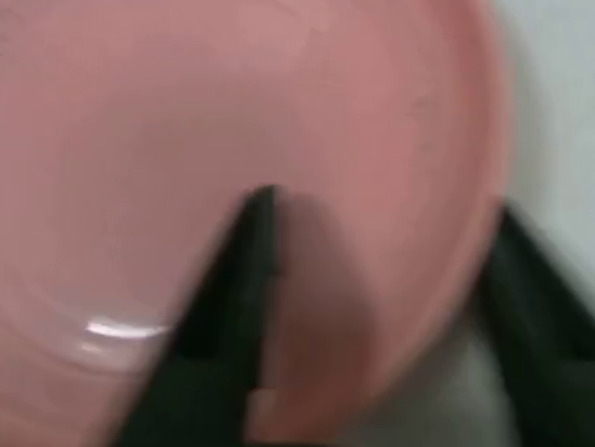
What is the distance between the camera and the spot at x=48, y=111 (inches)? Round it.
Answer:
7in.
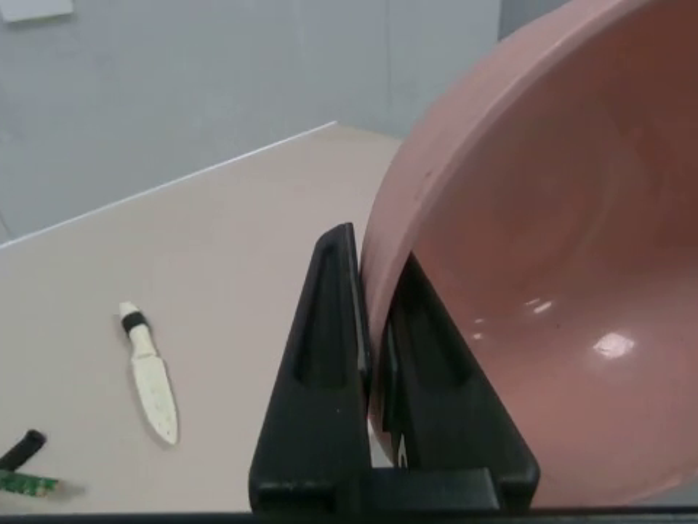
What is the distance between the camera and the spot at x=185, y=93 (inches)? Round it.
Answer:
30in.
